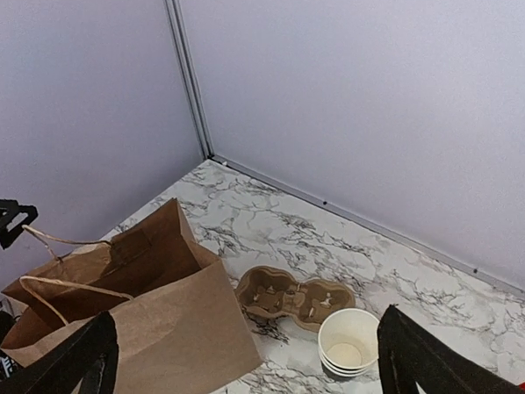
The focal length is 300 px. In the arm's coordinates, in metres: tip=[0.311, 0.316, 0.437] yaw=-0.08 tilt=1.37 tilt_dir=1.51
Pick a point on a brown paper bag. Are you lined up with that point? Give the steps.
Brown paper bag: at (184, 339)
Going straight down, the gripper lands: below the picture
Error right in the picture ≈ -0.094 m
Error up in the picture ≈ 0.087 m
Picture right, in the arm's axes = (cos(yaw), sin(yaw)) = (cos(-0.08), sin(-0.08)) = (0.997, -0.080)
Picture up, in the arm's axes = (-sin(yaw), cos(yaw)) = (0.080, 0.997)
Move = error right × picture right + error up × picture up = -0.094 × (0.997, -0.080) + 0.087 × (0.080, 0.997) = (-0.087, 0.094) m
Goal = tip + move = (0.311, 0.316) + (-0.087, 0.094) = (0.224, 0.410) m
Length of the move = √((-0.087)² + 0.094²) = 0.128 m
Lined up (within 0.02 m)? 0.128 ≥ 0.02, so no
